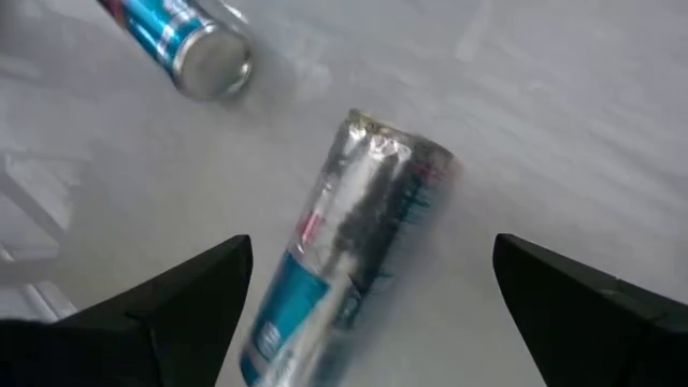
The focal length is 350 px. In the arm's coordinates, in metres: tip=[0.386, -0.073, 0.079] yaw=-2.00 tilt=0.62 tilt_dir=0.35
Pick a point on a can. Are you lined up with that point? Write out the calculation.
Can: at (383, 181)
Where the gripper would land if lowered straight down: (432, 238)
Offset right in the picture ≈ -0.009 m
Offset up in the picture ≈ 0.025 m
Picture right, in the arm's axes = (cos(yaw), sin(yaw)) = (cos(-2.00), sin(-2.00)) = (-0.416, -0.909)
Picture up, in the arm's axes = (-sin(yaw), cos(yaw)) = (0.909, -0.416)
Move = offset right × picture right + offset up × picture up = -0.009 × (-0.416, -0.909) + 0.025 × (0.909, -0.416) = (0.026, -0.002) m
Goal = tip + move = (0.386, -0.073) + (0.026, -0.002) = (0.412, -0.075) m
Distance to move = √(0.026² + (-0.002)²) = 0.026 m
Lined up (within 0.02 m)? 0.026 ≥ 0.02, so no
